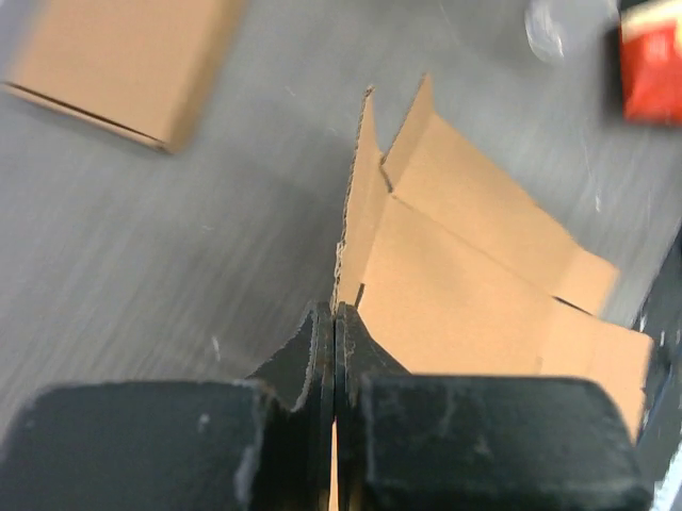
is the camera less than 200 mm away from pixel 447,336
no

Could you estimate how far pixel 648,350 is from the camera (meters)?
0.449 m

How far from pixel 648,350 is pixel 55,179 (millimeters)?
618 mm

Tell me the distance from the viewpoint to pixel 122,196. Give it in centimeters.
37.7 cm

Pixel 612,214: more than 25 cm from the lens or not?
yes

